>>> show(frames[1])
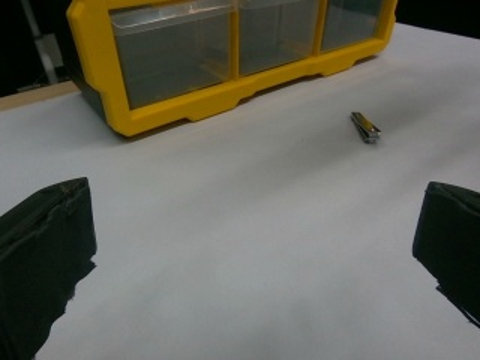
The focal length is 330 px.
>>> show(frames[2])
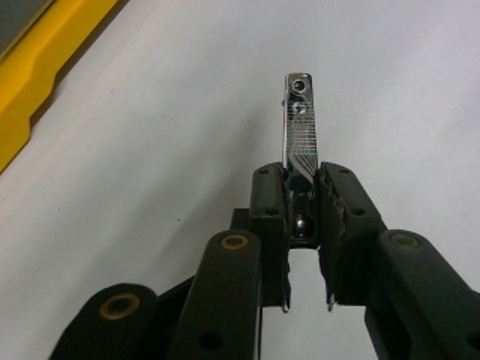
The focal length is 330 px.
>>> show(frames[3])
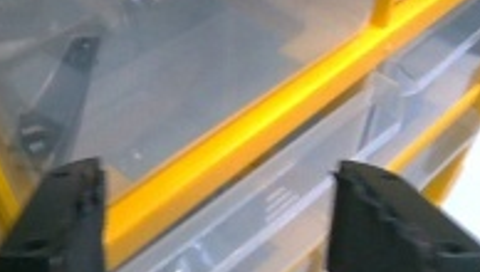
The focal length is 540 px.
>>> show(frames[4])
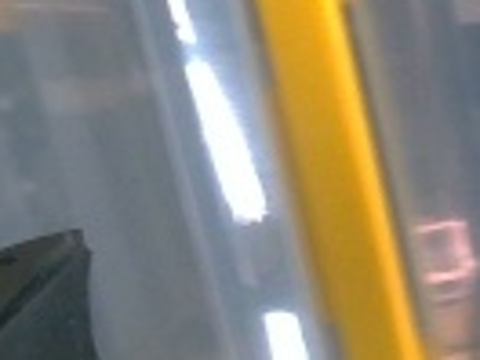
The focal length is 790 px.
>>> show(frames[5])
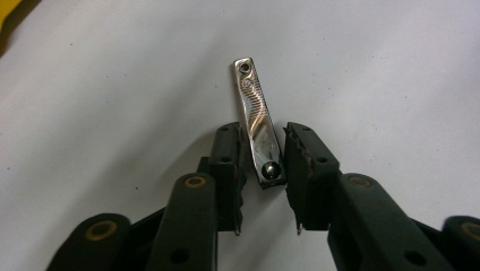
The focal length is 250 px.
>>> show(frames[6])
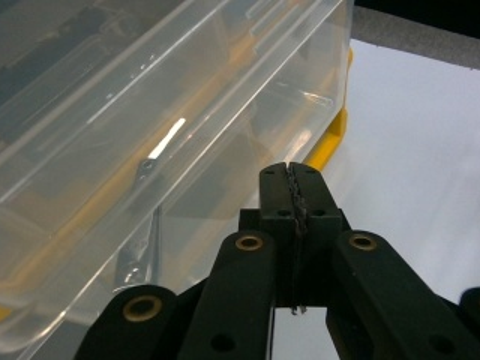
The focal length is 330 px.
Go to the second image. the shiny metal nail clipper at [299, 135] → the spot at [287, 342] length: 10 centimeters
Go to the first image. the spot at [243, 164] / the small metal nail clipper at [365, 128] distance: 12 centimeters
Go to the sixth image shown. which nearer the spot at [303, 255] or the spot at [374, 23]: the spot at [303, 255]
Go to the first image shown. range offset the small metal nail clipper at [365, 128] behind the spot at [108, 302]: 13 centimeters
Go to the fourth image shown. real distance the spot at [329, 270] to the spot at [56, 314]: 5 centimeters
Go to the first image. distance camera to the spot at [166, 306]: 17 centimeters
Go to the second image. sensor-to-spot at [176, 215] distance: 16 centimeters
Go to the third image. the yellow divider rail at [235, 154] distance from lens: 14 centimeters
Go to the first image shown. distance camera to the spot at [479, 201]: 8 centimeters
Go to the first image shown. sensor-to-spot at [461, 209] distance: 8 centimeters
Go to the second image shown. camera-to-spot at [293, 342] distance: 14 centimeters
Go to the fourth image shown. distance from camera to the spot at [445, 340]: 13 centimeters
